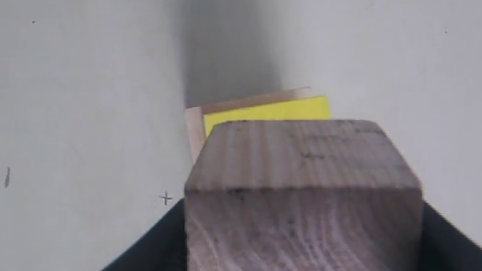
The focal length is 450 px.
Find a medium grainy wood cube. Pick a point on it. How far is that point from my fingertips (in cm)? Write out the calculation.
Where the fingertips would meet: at (299, 231), depth ≈ 12.0 cm
Medium grainy wood cube: at (304, 208), depth ≈ 8.8 cm
Ahead = object depth − fingertip depth = 8.8 − 12.0 = -3.2 cm
Right of the fingertips ≈ 0.1 cm
Down from the fingertips ≈ -1.3 cm
Straight-line distance = √(ahead² + right² + down²) = √((-3.2)² + 0.1² + (-1.3)²) = 3.5 cm
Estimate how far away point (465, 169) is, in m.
0.394
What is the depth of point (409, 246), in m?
0.092
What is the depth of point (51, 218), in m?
0.319
